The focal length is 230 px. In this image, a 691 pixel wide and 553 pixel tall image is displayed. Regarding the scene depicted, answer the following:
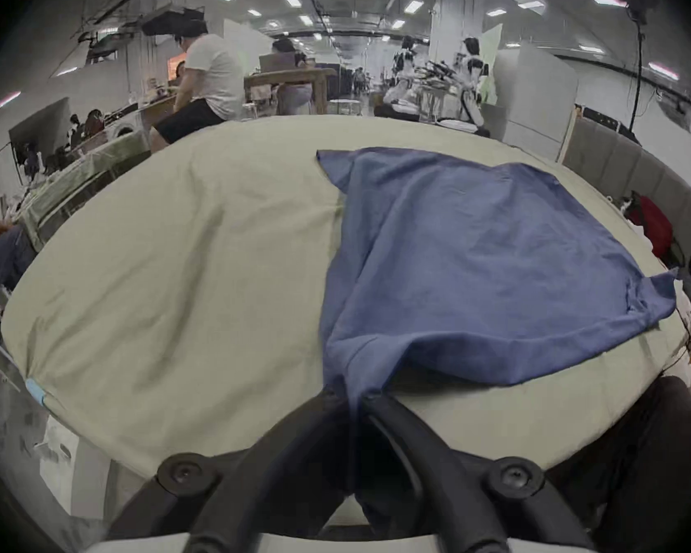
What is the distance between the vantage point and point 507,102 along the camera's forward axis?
6.721 feet

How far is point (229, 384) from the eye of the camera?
0.132 meters

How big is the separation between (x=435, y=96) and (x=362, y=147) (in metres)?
3.687

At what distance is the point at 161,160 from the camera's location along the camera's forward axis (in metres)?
0.522

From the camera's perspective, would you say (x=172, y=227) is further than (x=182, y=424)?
Yes

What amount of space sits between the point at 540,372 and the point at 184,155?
0.831 metres

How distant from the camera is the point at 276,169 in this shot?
0.361 meters

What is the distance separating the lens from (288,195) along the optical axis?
29.1cm

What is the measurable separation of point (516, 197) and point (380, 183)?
0.848ft

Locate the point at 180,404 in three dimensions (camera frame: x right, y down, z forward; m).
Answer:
(-0.111, 0.085, 0.117)

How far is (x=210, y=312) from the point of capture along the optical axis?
0.165 metres

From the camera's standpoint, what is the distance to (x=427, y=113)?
10.086 feet

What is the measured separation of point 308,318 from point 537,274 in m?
0.236

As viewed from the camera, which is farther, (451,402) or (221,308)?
(221,308)

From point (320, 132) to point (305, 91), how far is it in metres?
2.077

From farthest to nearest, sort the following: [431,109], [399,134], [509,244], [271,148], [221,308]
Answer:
[431,109]
[399,134]
[271,148]
[509,244]
[221,308]

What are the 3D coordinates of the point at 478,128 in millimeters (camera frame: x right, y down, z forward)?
(1641, -1844, 2245)

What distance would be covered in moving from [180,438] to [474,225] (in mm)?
334

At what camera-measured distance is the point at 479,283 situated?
188 mm

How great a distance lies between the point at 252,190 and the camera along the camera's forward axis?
303 millimetres

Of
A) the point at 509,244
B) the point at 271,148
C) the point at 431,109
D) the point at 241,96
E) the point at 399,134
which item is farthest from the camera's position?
the point at 431,109

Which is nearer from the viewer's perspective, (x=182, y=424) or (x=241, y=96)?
(x=182, y=424)

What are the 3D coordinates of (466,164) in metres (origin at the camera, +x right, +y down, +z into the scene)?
(0.249, -0.233, 0.409)
